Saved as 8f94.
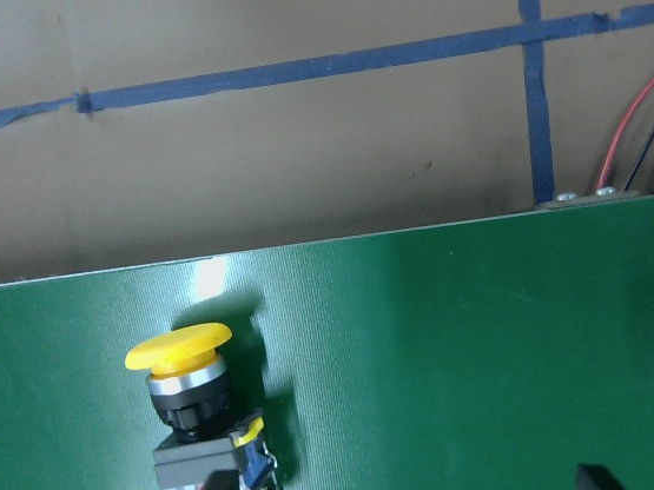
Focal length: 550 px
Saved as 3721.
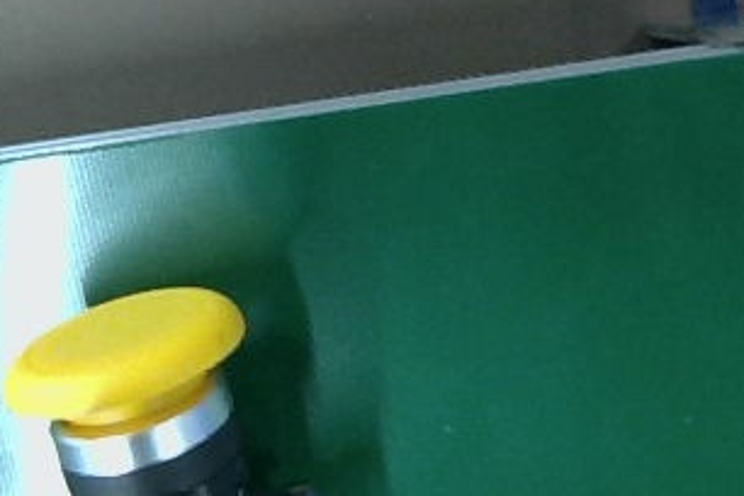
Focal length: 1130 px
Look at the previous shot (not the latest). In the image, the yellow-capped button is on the left.
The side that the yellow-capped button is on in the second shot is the left.
